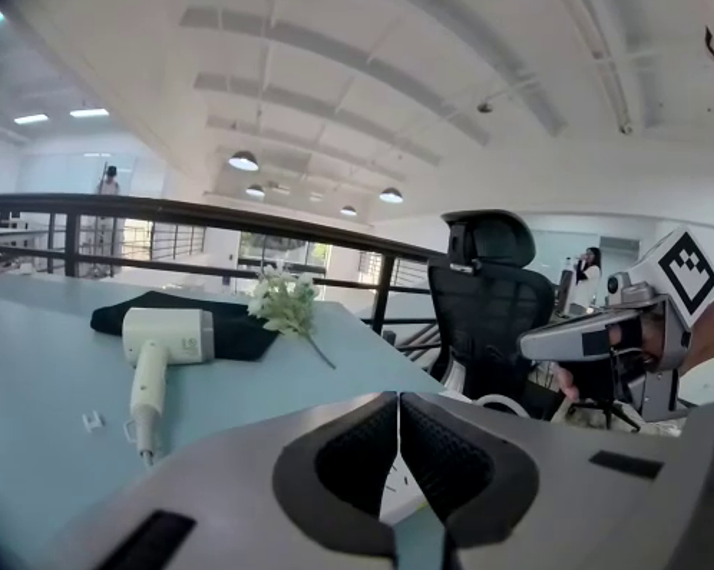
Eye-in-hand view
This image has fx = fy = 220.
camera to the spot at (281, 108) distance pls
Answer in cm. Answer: 370.6
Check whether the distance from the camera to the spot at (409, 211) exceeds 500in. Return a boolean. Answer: false
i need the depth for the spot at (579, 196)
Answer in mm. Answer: 2086
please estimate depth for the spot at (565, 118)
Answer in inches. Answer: 74.7
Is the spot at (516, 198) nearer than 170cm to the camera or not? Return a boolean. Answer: false
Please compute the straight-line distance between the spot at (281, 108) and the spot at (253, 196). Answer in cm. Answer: 304.3
